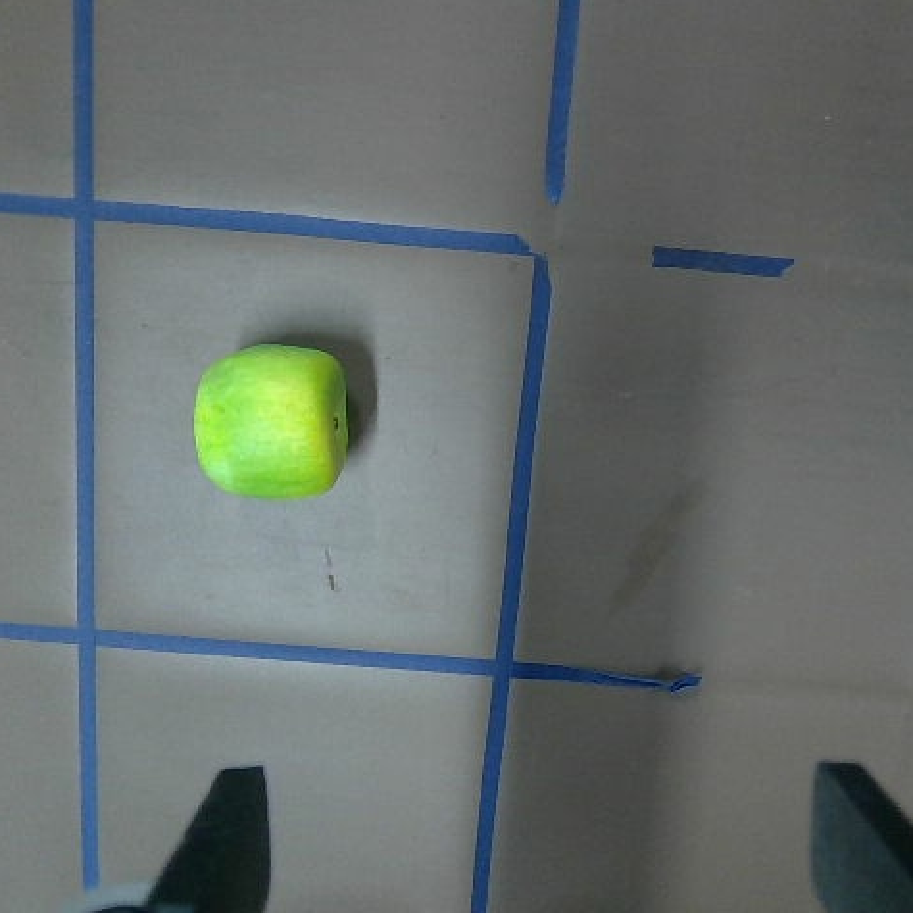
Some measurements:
**In this picture, how far from the camera is the apple seen at (271, 402)?**
16.3 inches

**Please tell me if, in the camera image, the end effector must shift up or down to be aimed at the apple seen at (271, 402).**
up

**Which way to the apple seen at (271, 402) from the tool tip, left or right?**
left

